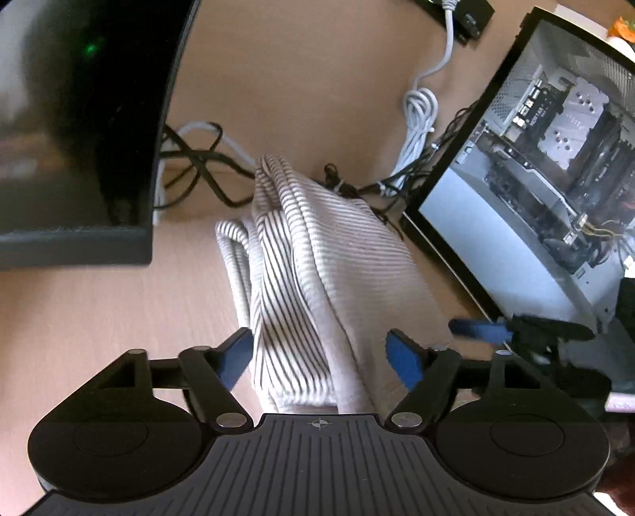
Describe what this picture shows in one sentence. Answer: A gripper with two blue-tipped fingers is over a light wooden table holding a folded striped cloth, with a dark screen on the left, a clear-sided computer case on the right and cables between them.
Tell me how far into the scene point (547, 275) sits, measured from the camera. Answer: 0.275m
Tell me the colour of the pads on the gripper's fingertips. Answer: The fingertip pads are blue.
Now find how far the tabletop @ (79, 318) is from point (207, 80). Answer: 0.221m
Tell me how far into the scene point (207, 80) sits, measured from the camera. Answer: 0.217m
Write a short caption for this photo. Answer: Gripper above a striped cloth on a desk
